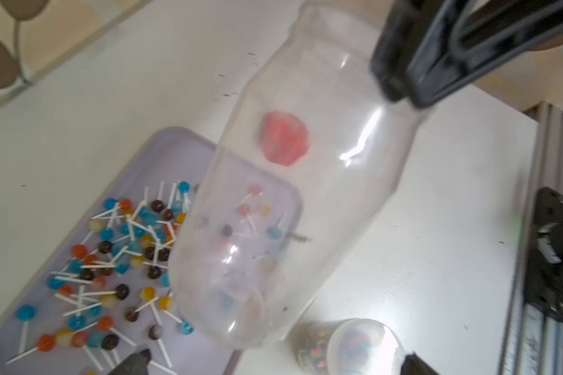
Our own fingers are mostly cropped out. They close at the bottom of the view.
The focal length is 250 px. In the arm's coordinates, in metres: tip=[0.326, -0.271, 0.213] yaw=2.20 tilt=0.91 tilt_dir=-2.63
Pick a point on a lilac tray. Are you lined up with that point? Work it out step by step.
Lilac tray: pixel (174, 157)
Spot straight below the gripper: (247, 357)
Offset right in the picture: about -0.106 m
Offset up in the picture: about 0.230 m
Picture right, in the arm's axes = (cos(yaw), sin(yaw)) = (cos(2.20), sin(2.20)) = (-0.589, 0.808)
Picture up, in the arm's axes = (-sin(yaw), cos(yaw)) = (-0.808, -0.589)
Move = offset right * picture right + offset up * picture up = -0.106 * (-0.589, 0.808) + 0.230 * (-0.808, -0.589) = (-0.123, -0.221) m
Goal = tip + move = (0.326, -0.271) + (-0.123, -0.221) = (0.203, -0.492) m
Length of the move = sqrt((-0.123)^2 + (-0.221)^2) = 0.253 m
Lined up (within 0.02 m)? 0.253 >= 0.02, so no
